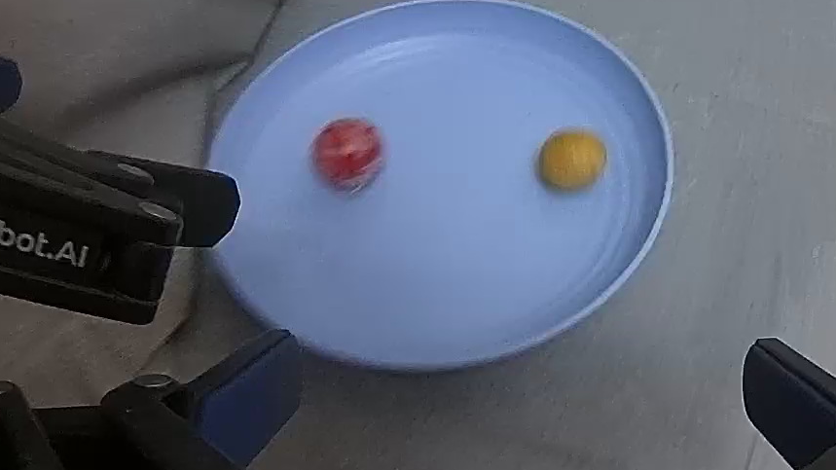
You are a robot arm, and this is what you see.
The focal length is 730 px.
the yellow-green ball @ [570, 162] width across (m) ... 0.028
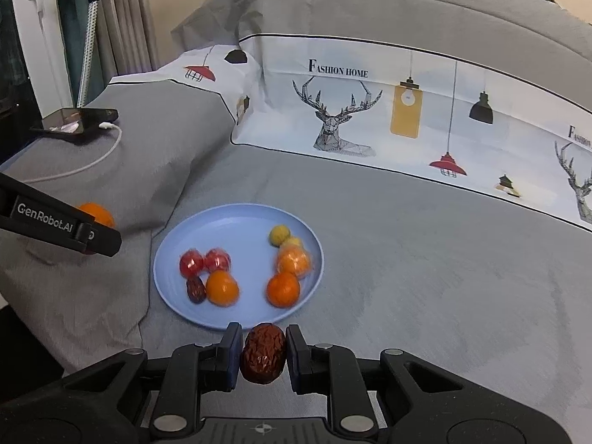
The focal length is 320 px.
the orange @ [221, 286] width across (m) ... 0.036
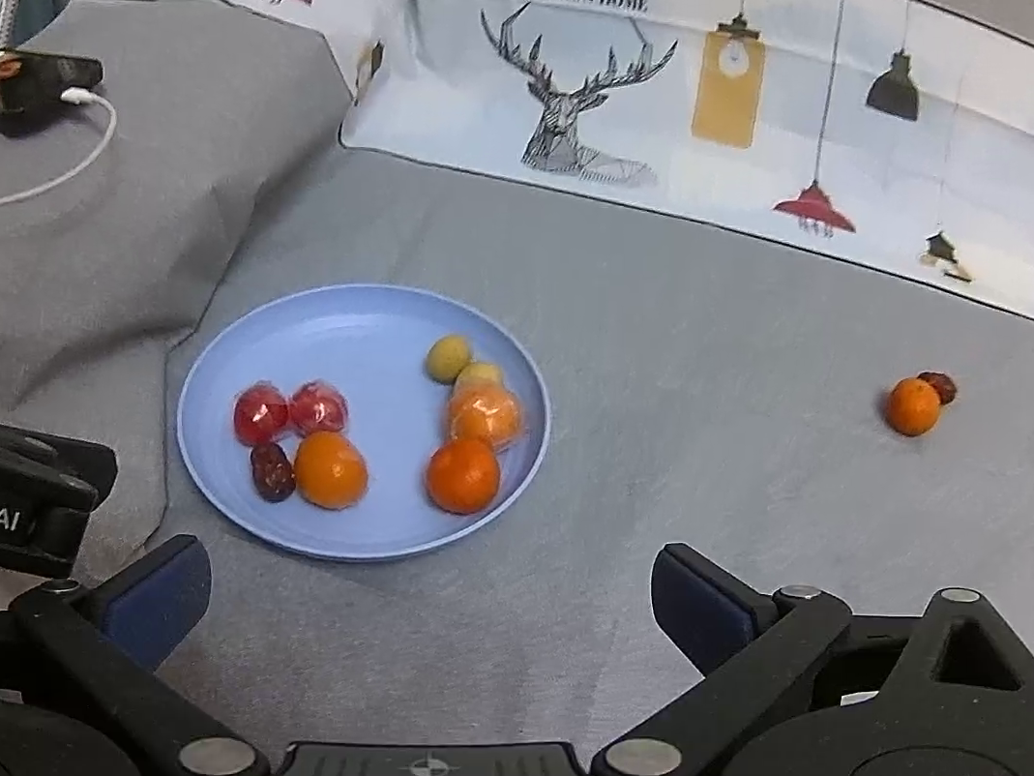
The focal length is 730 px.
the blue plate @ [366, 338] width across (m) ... 0.199
